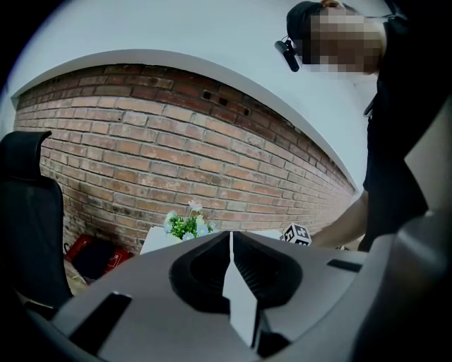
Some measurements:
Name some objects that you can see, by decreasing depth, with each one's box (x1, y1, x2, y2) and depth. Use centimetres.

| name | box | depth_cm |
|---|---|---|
| artificial flower plant | [164, 201, 218, 241] | 33.4 |
| black and white marker cube | [283, 223, 311, 246] | 27.5 |

